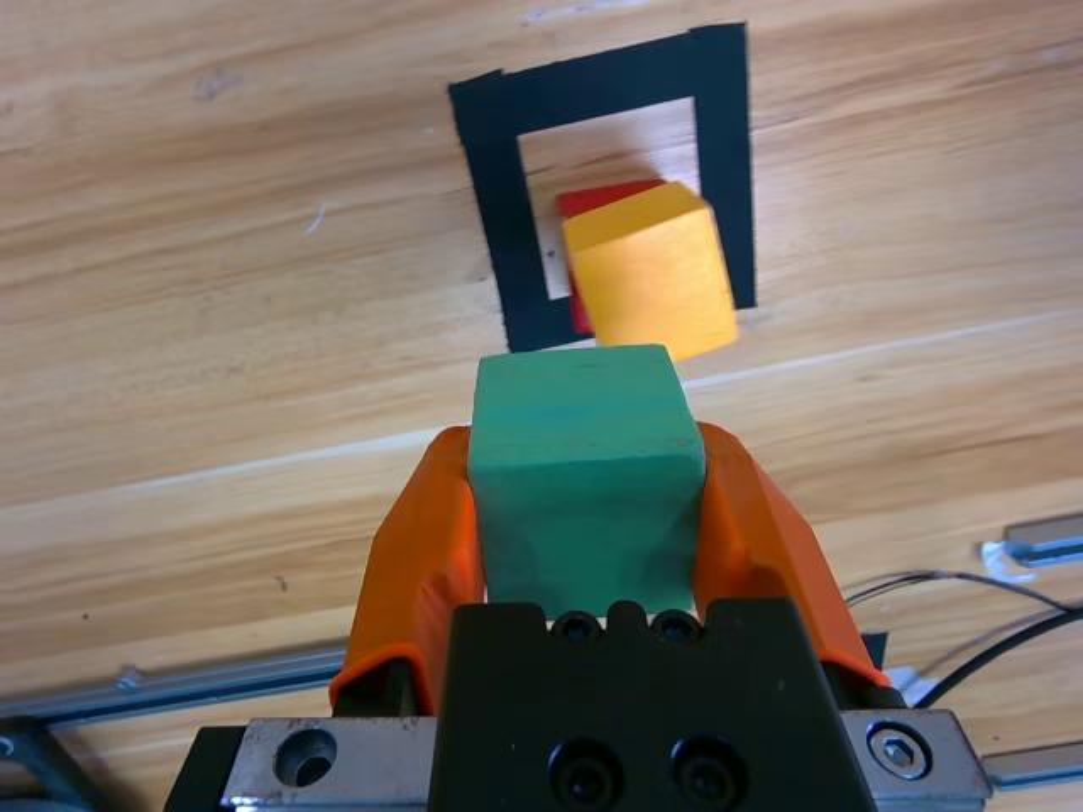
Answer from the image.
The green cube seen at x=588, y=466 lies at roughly 4 in from the camera.
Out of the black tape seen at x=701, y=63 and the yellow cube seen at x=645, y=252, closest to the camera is the yellow cube.
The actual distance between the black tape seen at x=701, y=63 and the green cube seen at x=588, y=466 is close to 7 in.
